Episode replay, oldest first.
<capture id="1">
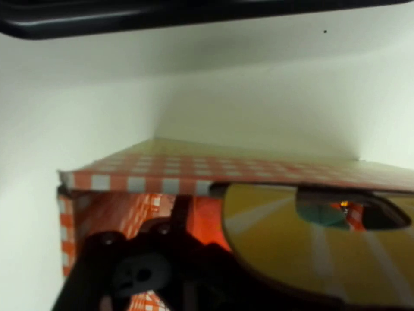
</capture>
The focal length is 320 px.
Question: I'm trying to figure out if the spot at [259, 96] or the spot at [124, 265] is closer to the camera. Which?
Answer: That would be the spot at [124, 265].

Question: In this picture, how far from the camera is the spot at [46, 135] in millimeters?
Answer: Approximately 202 millimetres.

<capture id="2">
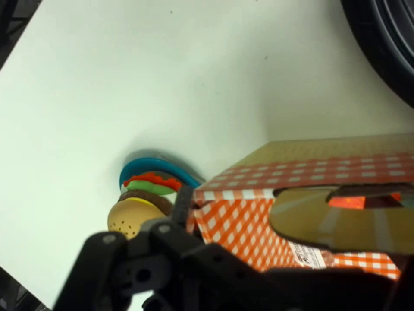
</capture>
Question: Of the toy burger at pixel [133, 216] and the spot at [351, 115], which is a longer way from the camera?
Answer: Farther: the toy burger at pixel [133, 216]

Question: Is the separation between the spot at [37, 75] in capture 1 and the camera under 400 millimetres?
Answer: yes

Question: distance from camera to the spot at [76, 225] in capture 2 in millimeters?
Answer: Depth: 430 millimetres.

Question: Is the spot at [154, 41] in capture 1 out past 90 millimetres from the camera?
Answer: yes

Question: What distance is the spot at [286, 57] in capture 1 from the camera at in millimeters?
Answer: It's roughly 190 millimetres from the lens.

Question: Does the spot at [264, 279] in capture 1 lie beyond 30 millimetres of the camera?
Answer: yes

